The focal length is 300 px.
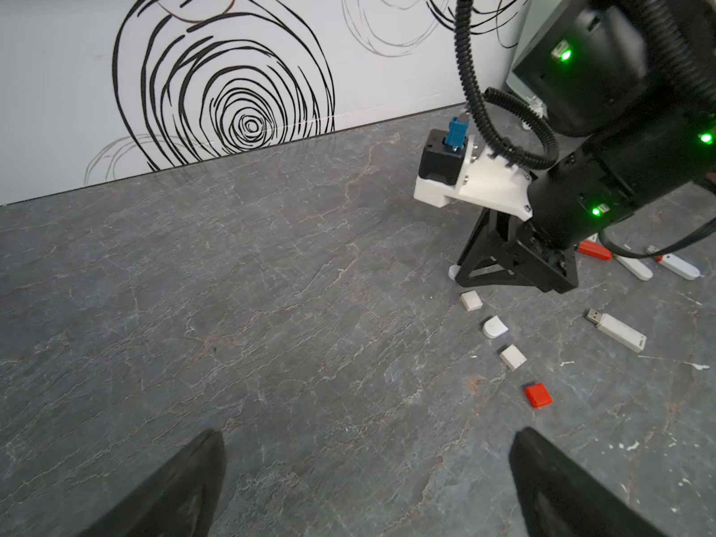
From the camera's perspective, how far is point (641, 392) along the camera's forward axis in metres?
0.273

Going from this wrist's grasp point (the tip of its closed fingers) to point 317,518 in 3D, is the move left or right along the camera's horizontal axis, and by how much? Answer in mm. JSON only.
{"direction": "left", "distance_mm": 32}

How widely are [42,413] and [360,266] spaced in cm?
30.7

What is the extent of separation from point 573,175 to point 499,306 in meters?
0.158

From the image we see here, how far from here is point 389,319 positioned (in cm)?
31.4

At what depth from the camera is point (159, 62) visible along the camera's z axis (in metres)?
0.408

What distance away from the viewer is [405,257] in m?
0.365

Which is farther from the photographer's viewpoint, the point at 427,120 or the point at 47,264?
the point at 427,120

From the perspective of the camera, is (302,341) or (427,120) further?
(427,120)

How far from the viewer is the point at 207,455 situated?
8.7 centimetres

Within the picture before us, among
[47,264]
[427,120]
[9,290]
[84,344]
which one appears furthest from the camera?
[427,120]

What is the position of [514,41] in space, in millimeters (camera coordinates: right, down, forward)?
(325, -438, 616)

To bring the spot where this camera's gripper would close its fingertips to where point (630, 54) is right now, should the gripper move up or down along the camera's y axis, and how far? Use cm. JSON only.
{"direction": "up", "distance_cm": 15.4}

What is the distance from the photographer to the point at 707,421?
0.259 metres

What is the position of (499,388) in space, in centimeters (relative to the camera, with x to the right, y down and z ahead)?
(13.1, 10.4, 27.4)

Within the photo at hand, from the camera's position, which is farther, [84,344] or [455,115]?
[455,115]

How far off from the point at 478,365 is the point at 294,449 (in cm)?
18.0

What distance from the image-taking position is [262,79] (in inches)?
18.57

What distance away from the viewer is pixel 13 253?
357mm

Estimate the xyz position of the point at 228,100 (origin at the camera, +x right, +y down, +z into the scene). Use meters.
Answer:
(-0.198, -0.242, 0.469)

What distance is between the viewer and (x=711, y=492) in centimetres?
22.8

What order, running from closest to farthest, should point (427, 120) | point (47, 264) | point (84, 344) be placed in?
point (84, 344) < point (47, 264) < point (427, 120)

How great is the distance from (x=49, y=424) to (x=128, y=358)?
0.066 meters

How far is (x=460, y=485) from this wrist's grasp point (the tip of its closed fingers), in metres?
0.189

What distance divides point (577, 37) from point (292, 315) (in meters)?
0.290

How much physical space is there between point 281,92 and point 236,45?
3.30 inches

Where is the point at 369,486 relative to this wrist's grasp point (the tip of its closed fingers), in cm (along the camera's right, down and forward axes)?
(0.7, 10.6, 13.5)
